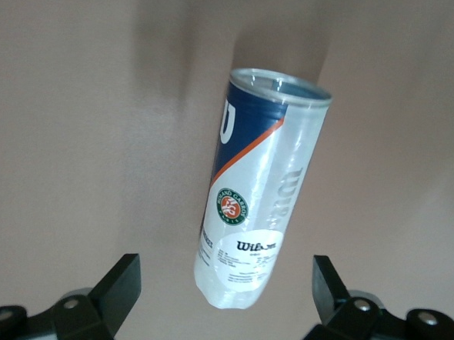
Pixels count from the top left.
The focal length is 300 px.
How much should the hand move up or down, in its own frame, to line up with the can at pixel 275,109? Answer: Just 3.6 in up.
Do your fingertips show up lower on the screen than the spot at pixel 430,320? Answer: No.
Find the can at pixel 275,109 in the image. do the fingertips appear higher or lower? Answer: In the image, the fingertips appear lower than the can at pixel 275,109.
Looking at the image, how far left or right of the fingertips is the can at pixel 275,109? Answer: Approximately 1.2 in right.
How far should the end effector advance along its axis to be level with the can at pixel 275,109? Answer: Roughly 1.2 in.
